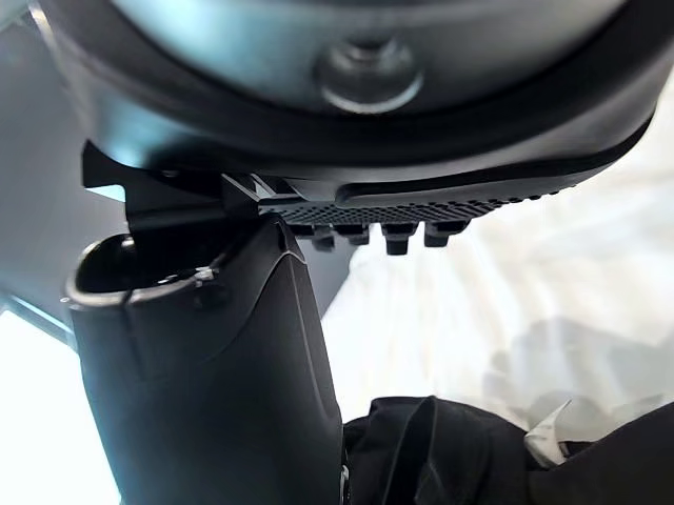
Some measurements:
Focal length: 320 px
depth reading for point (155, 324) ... 4.9 centimeters
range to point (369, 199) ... 7.4 centimeters
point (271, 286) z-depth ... 6.4 centimeters
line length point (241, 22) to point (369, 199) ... 4.1 centimeters
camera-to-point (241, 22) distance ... 4.2 centimeters
